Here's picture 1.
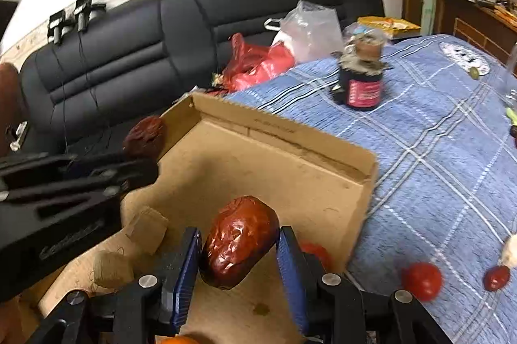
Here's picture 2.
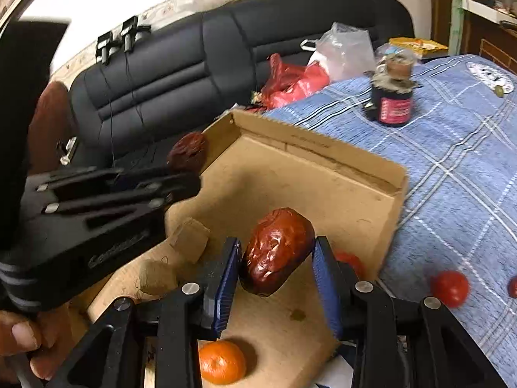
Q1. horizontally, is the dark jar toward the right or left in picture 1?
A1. right

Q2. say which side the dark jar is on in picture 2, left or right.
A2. right

